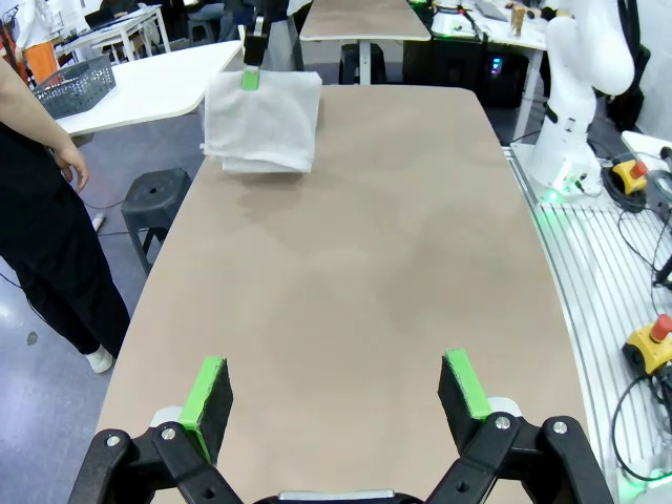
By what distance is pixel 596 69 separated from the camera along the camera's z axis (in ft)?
1.701

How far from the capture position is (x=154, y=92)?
1.020 meters

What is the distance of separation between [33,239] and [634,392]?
1296 mm

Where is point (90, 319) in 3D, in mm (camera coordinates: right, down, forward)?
(-747, 186, 991)

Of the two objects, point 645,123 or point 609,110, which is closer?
point 645,123

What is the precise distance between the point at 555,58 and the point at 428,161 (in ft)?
1.210

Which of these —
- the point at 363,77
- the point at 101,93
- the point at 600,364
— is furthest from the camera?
the point at 363,77

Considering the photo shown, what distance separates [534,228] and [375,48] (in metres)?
1.961

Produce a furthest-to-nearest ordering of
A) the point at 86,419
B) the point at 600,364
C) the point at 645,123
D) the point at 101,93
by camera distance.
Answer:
the point at 645,123 → the point at 86,419 → the point at 101,93 → the point at 600,364

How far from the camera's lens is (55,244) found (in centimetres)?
76.7

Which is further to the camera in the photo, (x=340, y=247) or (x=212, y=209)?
(x=212, y=209)

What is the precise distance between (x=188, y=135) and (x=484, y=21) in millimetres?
2096

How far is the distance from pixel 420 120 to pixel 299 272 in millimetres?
470

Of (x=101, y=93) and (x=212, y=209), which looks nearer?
(x=212, y=209)

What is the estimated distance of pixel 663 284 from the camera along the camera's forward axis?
559mm

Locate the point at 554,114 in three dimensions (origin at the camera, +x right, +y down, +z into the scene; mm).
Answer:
(480, -314, 694)

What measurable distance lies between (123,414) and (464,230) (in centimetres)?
54.3

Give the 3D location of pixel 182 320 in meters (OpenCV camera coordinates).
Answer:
(-0.205, 0.083, 0.481)

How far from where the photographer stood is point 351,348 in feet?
1.466

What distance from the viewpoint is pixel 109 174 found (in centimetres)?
230.2

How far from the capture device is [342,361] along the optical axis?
1.430ft

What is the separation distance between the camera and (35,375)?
4.400 feet

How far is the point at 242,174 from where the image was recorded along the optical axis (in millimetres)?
678
